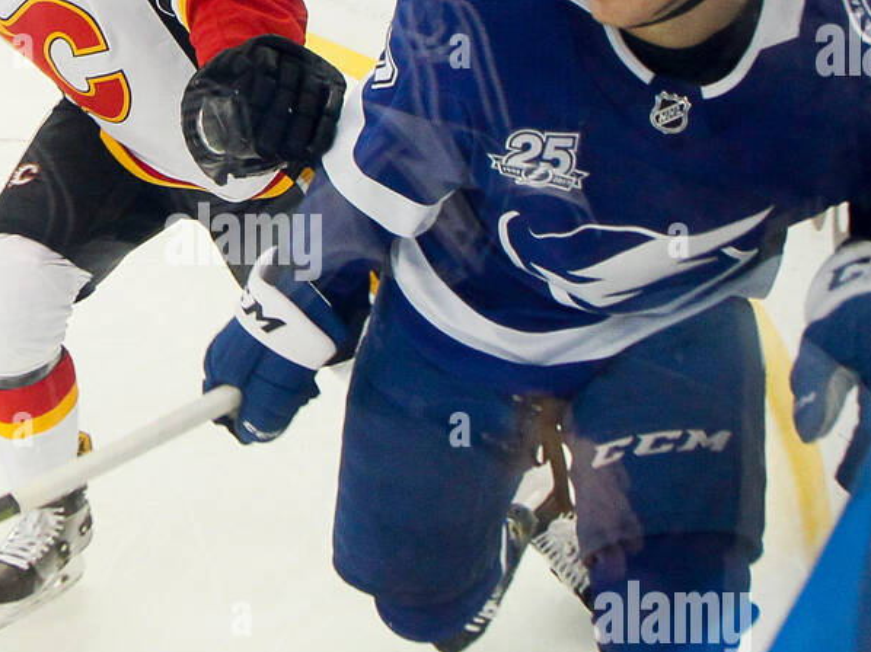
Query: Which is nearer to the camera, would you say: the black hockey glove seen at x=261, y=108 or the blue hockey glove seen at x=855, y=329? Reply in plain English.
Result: The blue hockey glove is nearer.
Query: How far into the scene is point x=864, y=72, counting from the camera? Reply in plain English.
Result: About 2.24 meters from the camera.
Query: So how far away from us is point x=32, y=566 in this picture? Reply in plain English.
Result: Around 3.45 meters.
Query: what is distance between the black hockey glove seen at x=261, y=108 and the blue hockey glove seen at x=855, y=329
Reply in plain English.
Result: About 0.86 meters apart.
